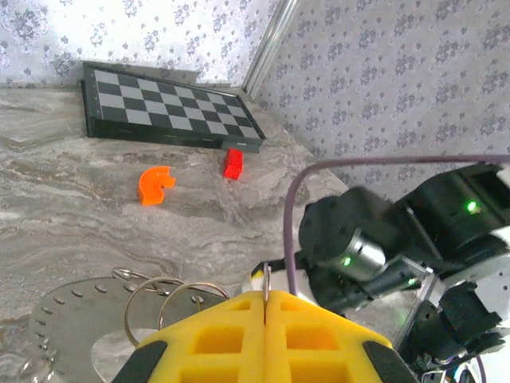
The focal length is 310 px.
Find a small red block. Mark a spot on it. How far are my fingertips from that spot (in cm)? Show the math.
Where the fingertips would meet: at (263, 309), depth ~ 9.3 cm
Small red block: at (234, 155), depth ~ 62.7 cm
Forward = object depth - fingertip depth = 62.7 - 9.3 = 53.4 cm
Right of the fingertips ~ -5.0 cm
Down from the fingertips ~ -10.7 cm
Distance = sqrt(forward**2 + right**2 + down**2) = sqrt(53.4**2 + (-5.0)**2 + (-10.7)**2) = 54.7 cm
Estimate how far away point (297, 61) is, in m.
0.904
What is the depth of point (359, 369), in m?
0.055
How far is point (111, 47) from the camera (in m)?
0.628
